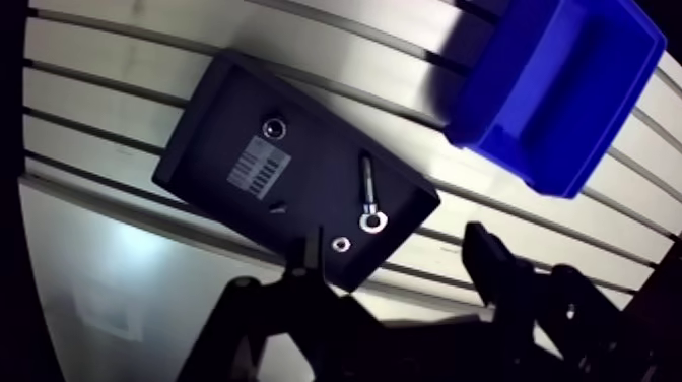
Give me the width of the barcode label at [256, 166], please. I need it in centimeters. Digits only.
3.8
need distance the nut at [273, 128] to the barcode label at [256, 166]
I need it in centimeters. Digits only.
3.9
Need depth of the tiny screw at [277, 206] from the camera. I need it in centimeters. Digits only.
33.8
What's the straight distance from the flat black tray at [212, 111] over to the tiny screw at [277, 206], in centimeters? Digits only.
9.9
